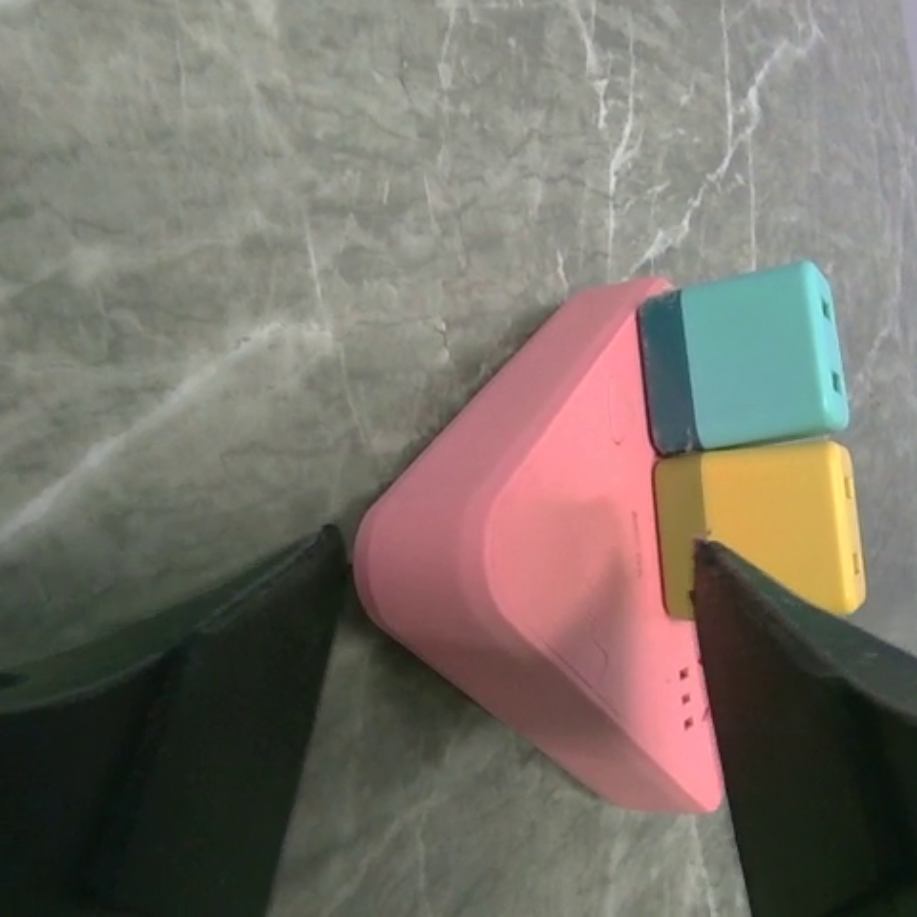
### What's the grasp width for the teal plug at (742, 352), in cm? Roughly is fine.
That'd be about 5 centimeters.

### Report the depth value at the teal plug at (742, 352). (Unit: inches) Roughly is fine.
7 inches or so.

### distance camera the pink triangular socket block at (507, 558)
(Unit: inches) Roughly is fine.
Close to 5 inches.

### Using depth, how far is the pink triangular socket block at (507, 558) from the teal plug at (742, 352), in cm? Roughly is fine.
I get 8 centimeters.

